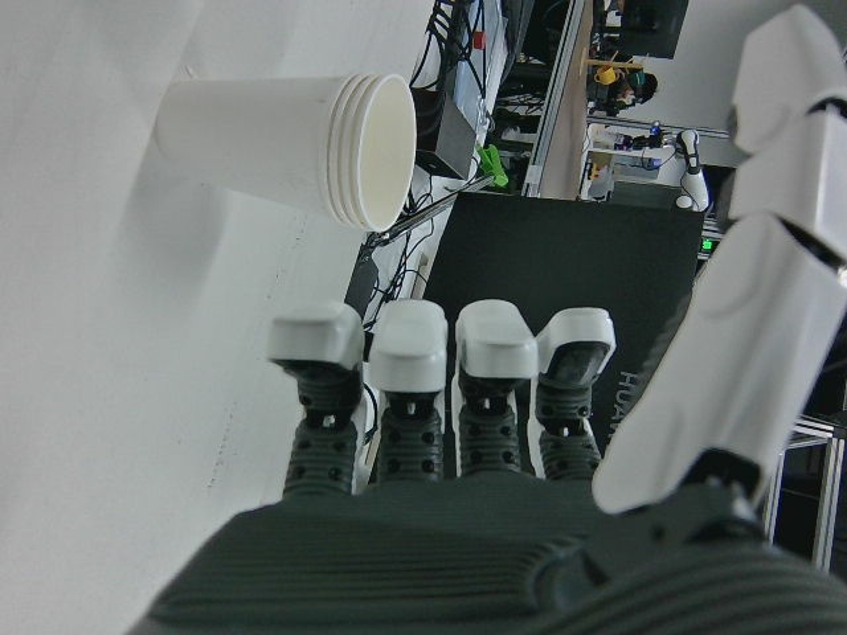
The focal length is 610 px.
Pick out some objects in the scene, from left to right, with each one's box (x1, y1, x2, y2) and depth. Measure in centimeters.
- white paper cup: [155, 74, 416, 232], 28.3 cm
- black box: [412, 89, 476, 180], 86.5 cm

